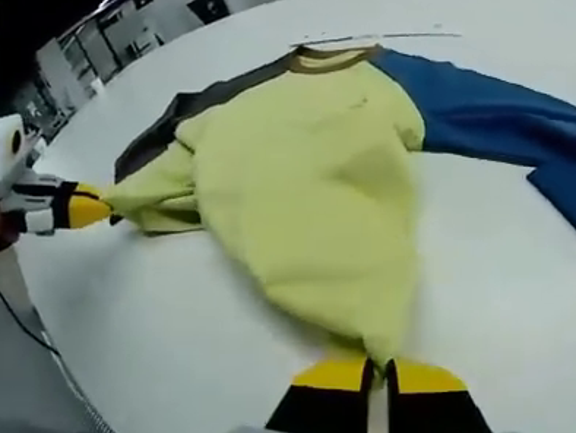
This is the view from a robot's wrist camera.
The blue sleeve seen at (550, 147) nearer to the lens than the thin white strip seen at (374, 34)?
yes

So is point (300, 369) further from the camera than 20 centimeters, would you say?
no

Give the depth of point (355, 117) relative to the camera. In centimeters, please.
21.9

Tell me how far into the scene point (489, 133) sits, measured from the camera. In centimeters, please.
19.8

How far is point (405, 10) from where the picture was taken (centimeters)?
47.2

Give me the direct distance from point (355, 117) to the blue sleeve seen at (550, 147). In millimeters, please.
155

